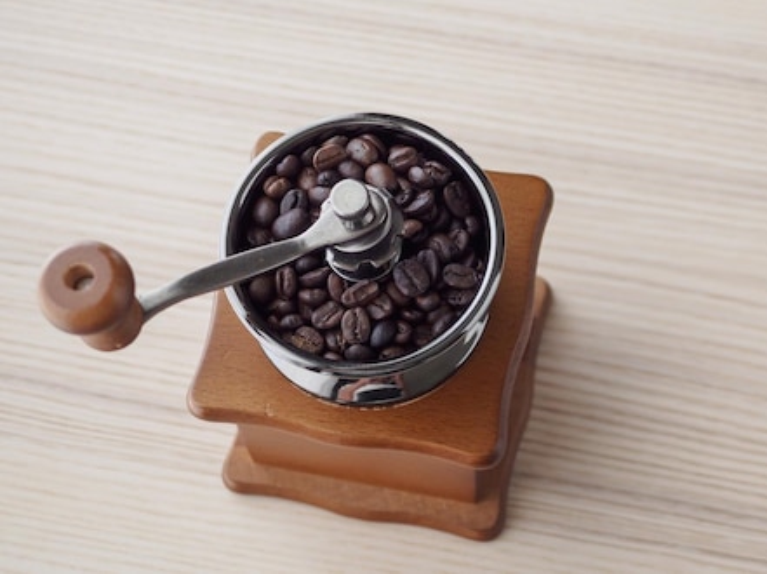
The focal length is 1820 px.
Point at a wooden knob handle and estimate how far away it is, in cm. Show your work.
Position in the image: (91, 294)
Endpoints: (54, 254), (131, 340)
Size in the image = √((131 - 54)² + (340 - 254)²) = 115 px
Actual size ≈ 3.3 cm
Depth = focal length × actual size / size in the image = 1820 × 3.3 / 115 = 52.2 cm
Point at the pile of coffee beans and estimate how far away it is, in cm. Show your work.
Position in the image: (383, 300)
Endpoints: (253, 303), (477, 200)
Size in the image = √((477 - 253)² + (303 - 200)²) = 247 px
Actual size ≈ 8.1 cm
Depth = focal length × actual size / size in the image = 1820 × 8.1 / 247 = 59.7 cm
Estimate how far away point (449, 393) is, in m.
0.619
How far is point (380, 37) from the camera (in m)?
0.785
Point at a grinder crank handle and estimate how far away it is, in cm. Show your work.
Position in the image: (112, 287)
Endpoints: (42, 312), (383, 214)
Size in the image = √((383 - 42)² + (312 - 214)²) = 355 px
Actual size ≈ 10.2 cm
Depth = focal length × actual size / size in the image = 1820 × 10.2 / 355 = 52.3 cm
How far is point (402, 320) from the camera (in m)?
0.592
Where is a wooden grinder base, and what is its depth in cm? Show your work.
Position in the image: (402, 439)
Endpoints: (225, 480), (538, 341)
Size in the image = √((538 - 225)² + (480 - 341)²) = 342 px
Actual size ≈ 12.0 cm
Depth = focal length × actual size / size in the image = 1820 × 12.0 / 342 = 63.9 cm
